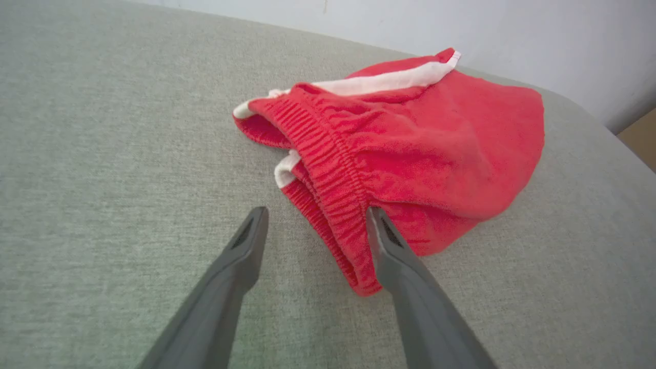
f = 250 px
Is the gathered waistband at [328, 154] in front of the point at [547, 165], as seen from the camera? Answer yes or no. Yes.
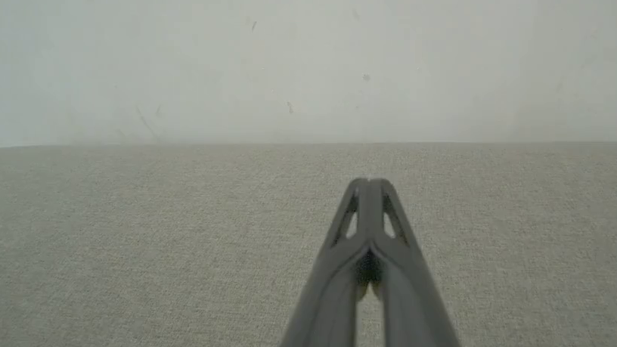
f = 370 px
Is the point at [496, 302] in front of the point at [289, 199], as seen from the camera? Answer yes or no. Yes.
